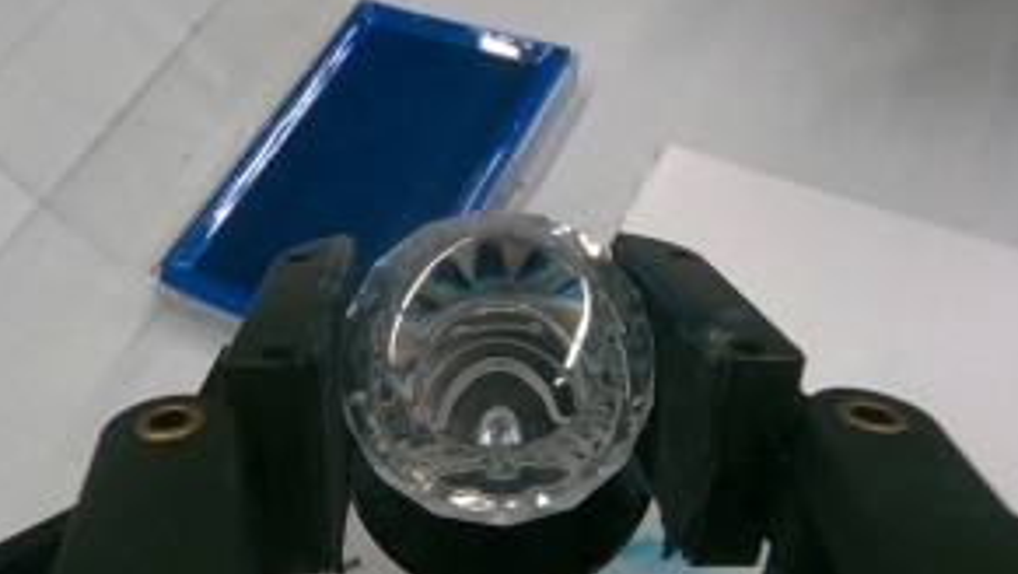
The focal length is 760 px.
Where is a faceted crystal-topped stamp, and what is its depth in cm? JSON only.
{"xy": [498, 365], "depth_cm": 9.6}
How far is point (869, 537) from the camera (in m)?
0.063
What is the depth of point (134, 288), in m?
0.254
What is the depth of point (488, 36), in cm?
26.6
